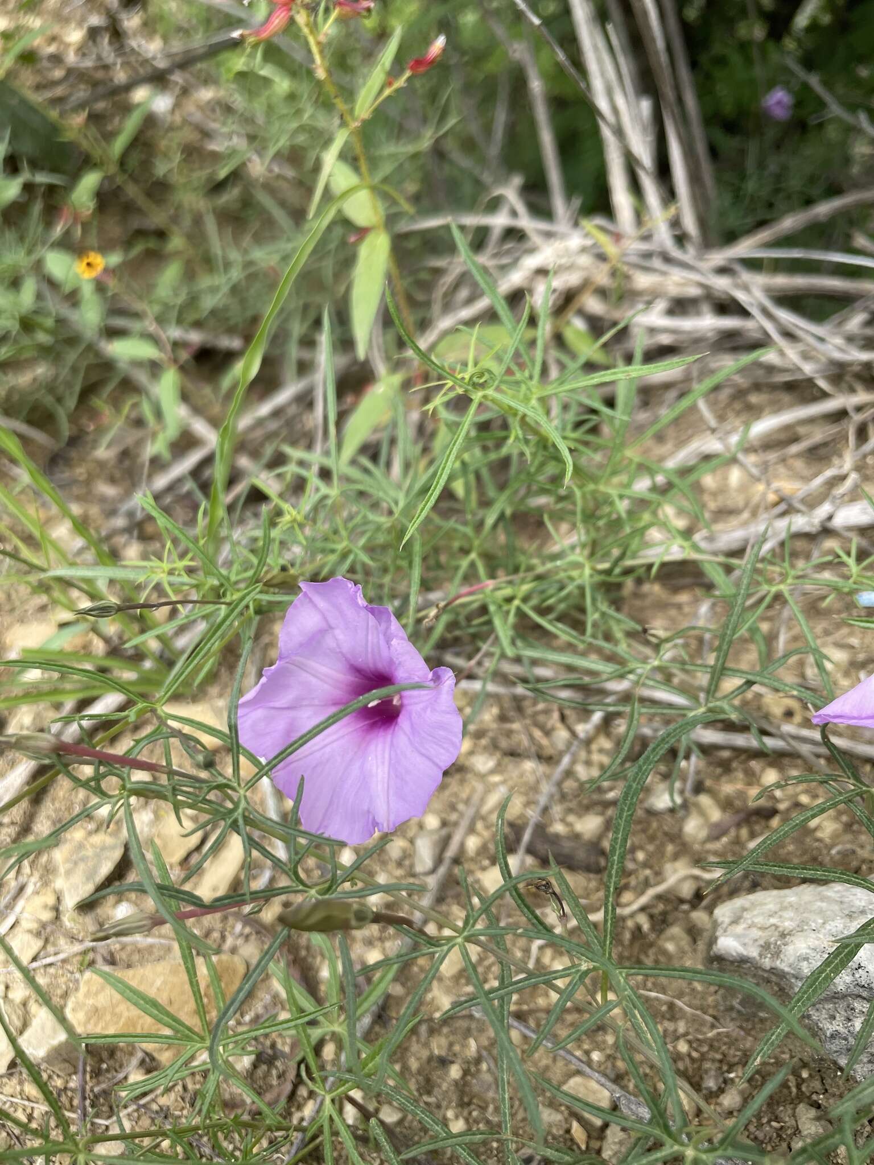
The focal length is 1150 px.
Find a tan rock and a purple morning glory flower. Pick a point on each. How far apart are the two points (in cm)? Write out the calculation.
Tan rock: pixel (157, 984), depth: about 33.7 cm
Purple morning glory flower: pixel (367, 739), depth: about 32.6 cm
Gap in the image plane: about 9.6 cm
Depth gap = 33.7 - 32.6 = 1.1 cm
Straight-line distance = sqrt(gap in the image plane^2 + depth gap^2) = sqrt(9.6^2 + 1.1^2) = 9.7 cm
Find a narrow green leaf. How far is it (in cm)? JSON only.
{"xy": [255, 360], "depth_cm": 34.9}
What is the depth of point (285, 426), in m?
0.513
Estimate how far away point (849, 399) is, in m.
0.420
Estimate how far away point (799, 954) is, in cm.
29.4
